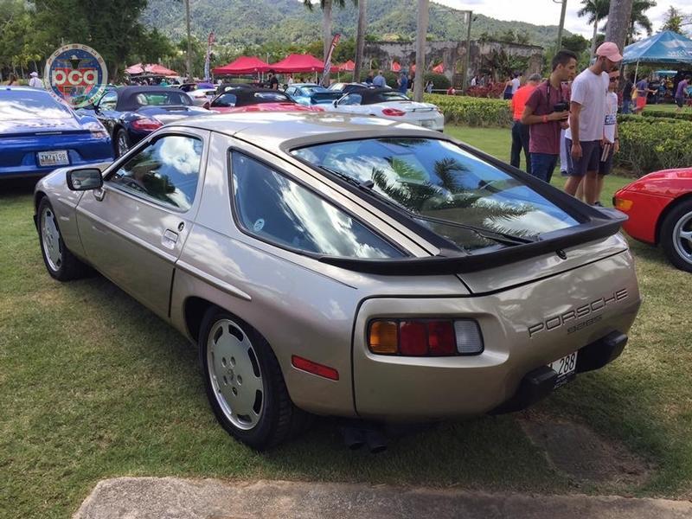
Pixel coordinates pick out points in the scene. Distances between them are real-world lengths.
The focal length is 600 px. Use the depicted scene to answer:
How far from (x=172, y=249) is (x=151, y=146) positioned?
999 millimetres

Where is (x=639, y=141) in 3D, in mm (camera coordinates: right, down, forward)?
(4787, -1925, 9789)

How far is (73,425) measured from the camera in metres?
2.86

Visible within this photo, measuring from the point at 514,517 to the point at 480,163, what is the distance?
1834 mm

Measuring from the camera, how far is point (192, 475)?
8.27 ft

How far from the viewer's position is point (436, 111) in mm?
14016

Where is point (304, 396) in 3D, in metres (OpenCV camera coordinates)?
(-0.16, 0.53, 2.32)

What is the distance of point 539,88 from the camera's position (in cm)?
617

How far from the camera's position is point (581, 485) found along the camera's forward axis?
2482 millimetres

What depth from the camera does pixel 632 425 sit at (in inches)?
114

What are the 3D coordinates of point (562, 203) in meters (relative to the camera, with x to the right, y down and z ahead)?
(1.08, -0.28, 2.99)

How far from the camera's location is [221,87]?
20.1 metres

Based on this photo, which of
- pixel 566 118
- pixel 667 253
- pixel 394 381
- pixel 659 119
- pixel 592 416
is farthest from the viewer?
pixel 659 119

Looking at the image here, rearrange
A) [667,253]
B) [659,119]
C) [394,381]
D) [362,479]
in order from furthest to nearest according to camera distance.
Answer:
[659,119] → [667,253] → [362,479] → [394,381]

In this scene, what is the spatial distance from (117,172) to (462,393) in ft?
8.94

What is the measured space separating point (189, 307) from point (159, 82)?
44.9 metres

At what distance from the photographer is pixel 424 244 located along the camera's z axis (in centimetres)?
223

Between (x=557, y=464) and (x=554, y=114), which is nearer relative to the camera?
(x=557, y=464)

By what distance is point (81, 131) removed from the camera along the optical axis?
767 centimetres

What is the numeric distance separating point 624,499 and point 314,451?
1.28m

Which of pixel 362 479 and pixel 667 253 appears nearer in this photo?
pixel 362 479

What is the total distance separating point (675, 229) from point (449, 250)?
12.3 feet

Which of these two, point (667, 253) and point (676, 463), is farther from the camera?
point (667, 253)
